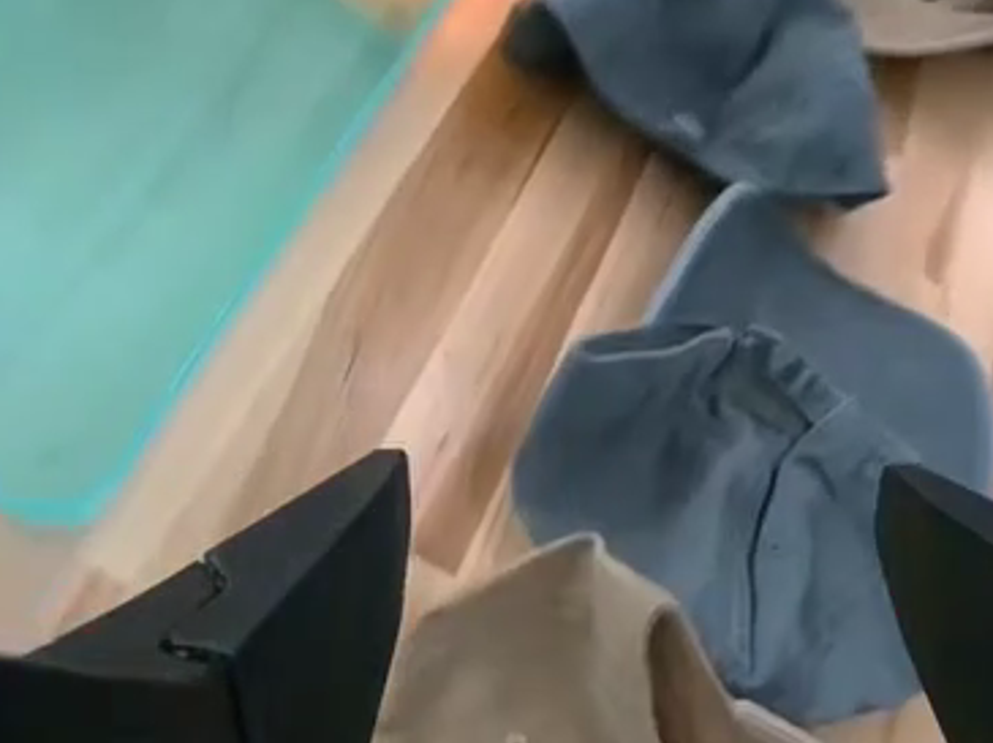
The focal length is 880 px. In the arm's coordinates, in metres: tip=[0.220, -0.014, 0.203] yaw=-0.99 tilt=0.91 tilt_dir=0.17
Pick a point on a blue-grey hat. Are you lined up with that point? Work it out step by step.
Blue-grey hat: at (768, 469)
Where the gripper would land if it went straight down: (325, 680)
Offset right in the image ~ 0.166 m
Offset up in the image ~ 0.089 m
Image right, in the arm's axes = (cos(yaw), sin(yaw)) = (cos(-0.99), sin(-0.99)) = (0.549, -0.836)
Image up, in the arm's axes = (-sin(yaw), cos(yaw)) = (0.836, 0.549)
Move = offset right * image right + offset up * image up = 0.166 * (0.549, -0.836) + 0.089 * (0.836, 0.549) = (0.166, -0.090) m
Goal = tip + move = (0.220, -0.014) + (0.166, -0.090) = (0.386, -0.104) m
Distance to move = sqrt(0.166**2 + (-0.090)**2) = 0.189 m
Lined up (within 0.02 m)? 0.189 >= 0.02, so no
